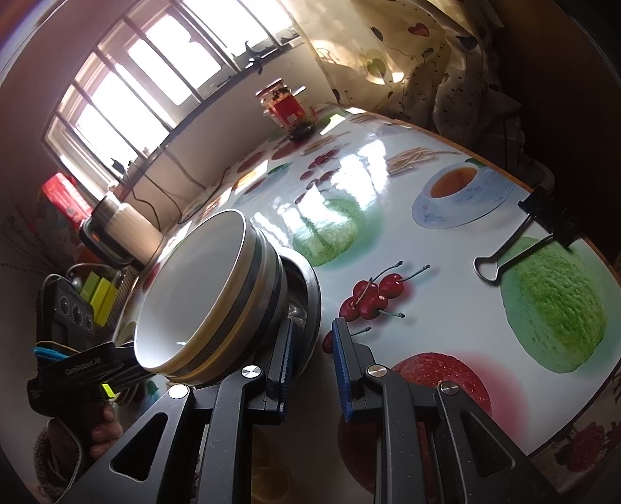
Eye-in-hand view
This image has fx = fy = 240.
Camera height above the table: 0.13 metres
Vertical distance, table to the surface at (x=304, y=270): 0.04 metres
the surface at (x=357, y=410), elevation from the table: 0.06 metres
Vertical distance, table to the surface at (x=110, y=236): 0.15 metres
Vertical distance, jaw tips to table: 0.03 metres
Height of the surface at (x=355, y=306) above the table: 0.00 metres
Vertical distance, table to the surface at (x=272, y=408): 0.07 metres
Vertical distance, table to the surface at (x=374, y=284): 0.00 metres
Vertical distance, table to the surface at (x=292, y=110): 0.06 metres
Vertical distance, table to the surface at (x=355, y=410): 0.06 metres
